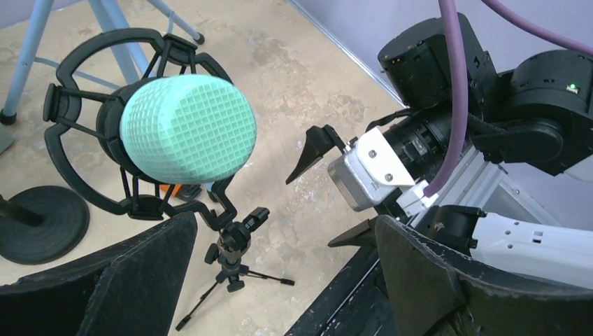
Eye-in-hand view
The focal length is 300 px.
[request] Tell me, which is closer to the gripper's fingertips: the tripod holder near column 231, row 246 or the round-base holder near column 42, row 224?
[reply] tripod holder
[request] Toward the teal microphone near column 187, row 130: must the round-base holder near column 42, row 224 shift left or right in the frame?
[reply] right
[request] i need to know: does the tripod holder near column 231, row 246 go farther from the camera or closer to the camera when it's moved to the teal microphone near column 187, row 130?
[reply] closer
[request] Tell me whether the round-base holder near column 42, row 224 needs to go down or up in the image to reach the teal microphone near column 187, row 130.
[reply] up
